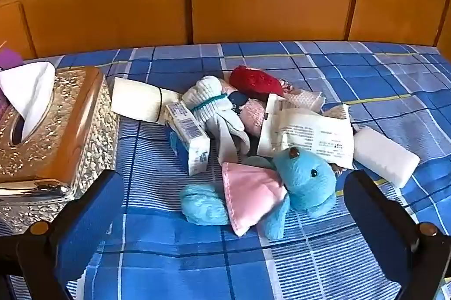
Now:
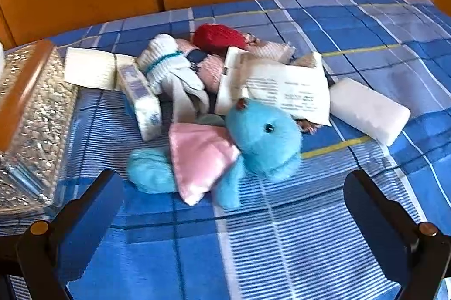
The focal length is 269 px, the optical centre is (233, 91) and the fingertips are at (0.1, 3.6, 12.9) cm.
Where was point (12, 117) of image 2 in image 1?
[72, 149]
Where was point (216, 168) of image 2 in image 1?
[265, 205]
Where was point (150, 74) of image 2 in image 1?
[196, 113]
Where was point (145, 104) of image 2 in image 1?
[199, 144]
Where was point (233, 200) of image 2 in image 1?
[278, 232]
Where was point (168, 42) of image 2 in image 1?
[214, 83]
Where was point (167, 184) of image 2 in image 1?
[220, 218]
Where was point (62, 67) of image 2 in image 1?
[109, 96]
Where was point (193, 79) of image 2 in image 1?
[236, 121]
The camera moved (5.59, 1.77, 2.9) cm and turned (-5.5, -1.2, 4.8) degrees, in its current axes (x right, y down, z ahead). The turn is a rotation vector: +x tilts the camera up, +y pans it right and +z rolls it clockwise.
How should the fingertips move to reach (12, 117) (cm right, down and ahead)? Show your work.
Match in image 1: (72, 149)
Lens distortion: too large to triangulate
Depth by eye ≈ 15.7 cm
Right of the camera ≈ -17.3 cm
Down from the camera ≈ 2.1 cm
From the fingertips = (right, down, depth) - fingertips = (-17.3, 2.1, 15.7) - (0.1, 3.6, 12.9) = (-17.4, -1.5, 2.8) cm
Between the fingers? no
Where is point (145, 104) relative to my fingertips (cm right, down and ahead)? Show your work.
Match in image 1: (199, 144)
Lens distortion: small
With the camera's turn undone = (199, 144) rotated by (5.5, 1.2, -4.8) degrees = (209, 120)
Parallax in x = 209 - 145 = 64 px
Pixels from centre = 209 - 233 = -24 px
Depth = (focal length × move right - pixels from centre × move ahead) / parallax = (269 × 5.59 - (-24) × 2.9) / 64 = (1503.71 - (-69.6)) / 64 = 1573.31 / 64 = 24.6 cm
Right of the camera ≈ -8.3 cm
Down from the camera ≈ 1.3 cm
From the fingertips = (right, down, depth) - fingertips = (-8.3, 1.3, 24.6) - (0.1, 3.6, 12.9) = (-8.4, -2.3, 11.7) cm
Between the fingers? no
